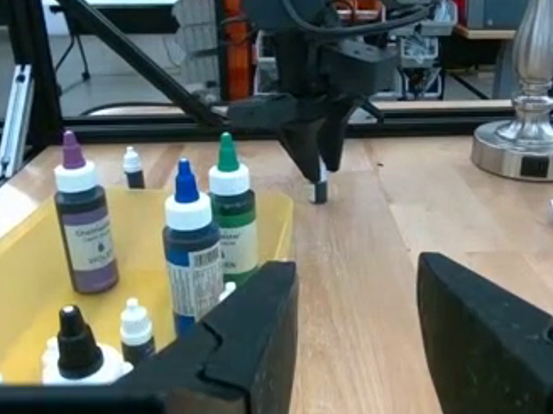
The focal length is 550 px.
To get to the blue-tipped bottle at column 191, row 234 in this view, which way must the purple bottle at column 78, row 200 slide, left or right?

right

So to get the purple bottle at column 78, row 200 to the lamp, are we moving it closer to the camera or farther from the camera?

farther

Compared to the lamp, is the blue-tipped bottle at column 191, row 234 more to the left or to the right in this photo?

left

The green-tipped bottle at column 229, row 176 doesn't move. Which way, right or left, does the purple bottle at column 78, row 200 need to travel in the image to reach it?

right

